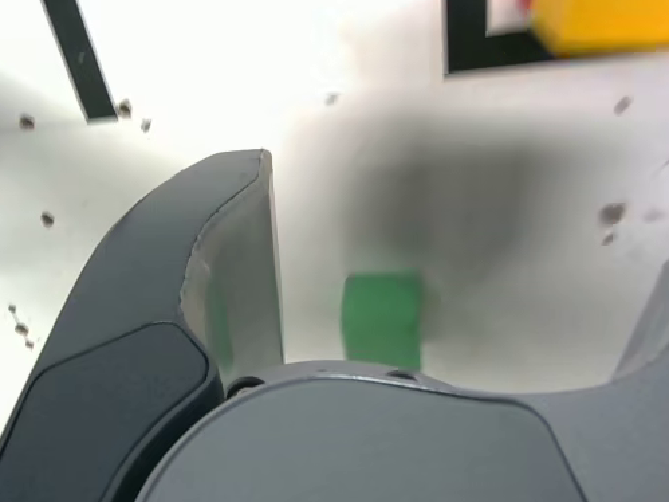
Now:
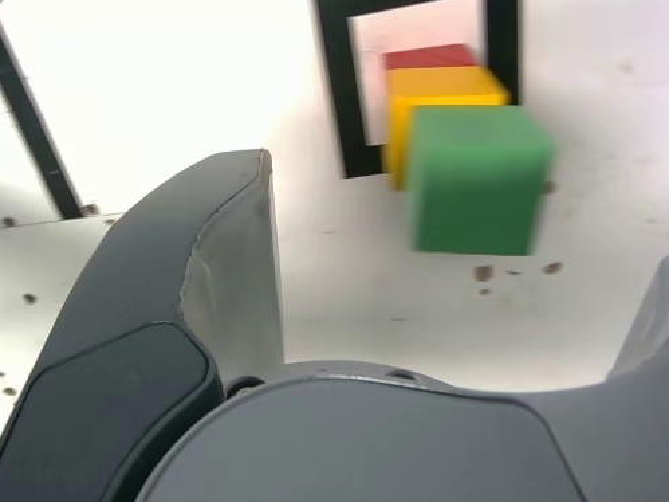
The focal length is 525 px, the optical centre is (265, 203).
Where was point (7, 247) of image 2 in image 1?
[25, 155]
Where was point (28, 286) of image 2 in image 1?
[47, 204]
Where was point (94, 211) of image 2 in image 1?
[127, 111]
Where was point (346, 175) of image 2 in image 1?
[450, 72]
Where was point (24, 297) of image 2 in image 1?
[43, 217]
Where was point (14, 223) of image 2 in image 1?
[33, 123]
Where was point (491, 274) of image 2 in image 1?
[622, 215]
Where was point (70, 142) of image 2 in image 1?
[104, 19]
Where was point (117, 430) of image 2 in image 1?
on the gripper
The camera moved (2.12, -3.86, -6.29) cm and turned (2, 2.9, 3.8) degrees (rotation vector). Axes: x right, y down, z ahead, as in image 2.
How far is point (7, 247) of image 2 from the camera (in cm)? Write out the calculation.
Match in image 1: (25, 155)
Lens distortion: small
Corrected for the turn = (25, 155) rotated by (-2, -2.9, -3.8) degrees = (-9, 190)
Disparity in y = 190 - 247 = -57 px
Pixels from centre = 190 - 203 = -13 px
Depth = (focal length * move down - pixels from centre * move ahead) / disparity = (525 * (-3.86) - (-13) * (-6.29)) / (-57) = (-2026.5 - 81.77) / (-57) = -2108.27 / (-57) = 37.0 cm
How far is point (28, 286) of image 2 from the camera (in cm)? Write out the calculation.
Match in image 1: (47, 204)
Lens distortion: small
Corrected for the turn = (47, 204) rotated by (-2, -2.9, -3.8) degrees = (16, 238)
Disparity in y = 238 - 286 = -48 px
Pixels from centre = 238 - 203 = 35 px
Depth = (focal length * move down - pixels from centre * move ahead) / disparity = (525 * (-3.86) - 35 * (-6.29)) / (-48) = (-2026.5 - (-220.15)) / (-48) = -1806.35 / (-48) = 37.6 cm
